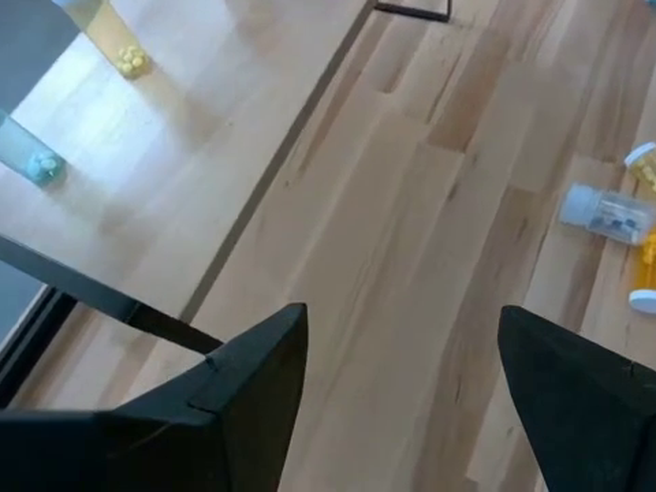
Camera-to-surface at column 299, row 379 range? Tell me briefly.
Approximately 9.6 cm.
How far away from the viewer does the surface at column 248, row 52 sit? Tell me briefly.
Maybe 29.3 cm.
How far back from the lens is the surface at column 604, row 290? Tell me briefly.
I'd estimate 31.9 cm.
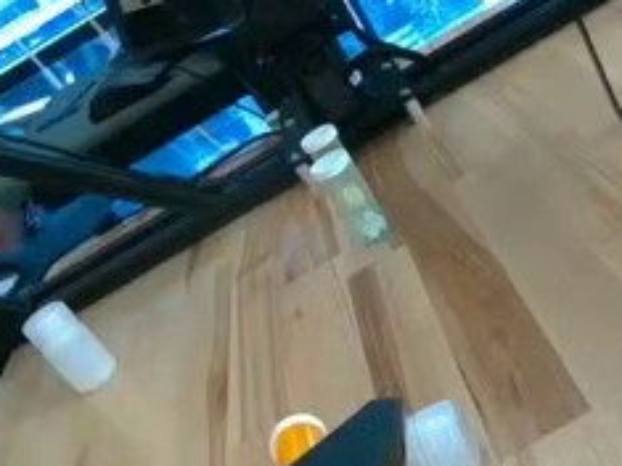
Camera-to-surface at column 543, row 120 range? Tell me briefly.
Approximately 58.3 cm.
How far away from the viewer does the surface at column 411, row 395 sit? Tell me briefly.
Maybe 40.6 cm.
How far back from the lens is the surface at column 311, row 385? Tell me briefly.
I'd estimate 46.9 cm.
